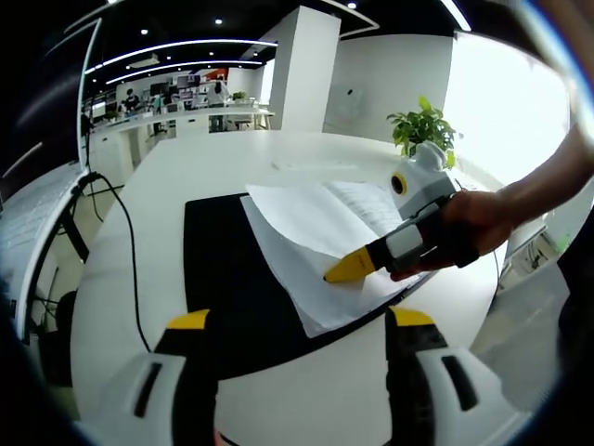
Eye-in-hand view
**Figure out the depth difference between the point at column 418, row 137 and the closer point at column 168, row 196**
37.8 centimetres.

**Could you estimate how far the point at column 245, row 313 is from the camera?**
18.7 centimetres.

**depth of the point at column 440, row 152**
17.3 centimetres.

**Along the viewing direction, how far away is the point at column 343, row 71?**
278.3 centimetres.

**In this picture, how far from the camera is the point at column 353, row 256?**
17.5 centimetres.

**Does the point at column 357, row 63 lie beyond 100 centimetres of the camera? (Y/N)**
Y.

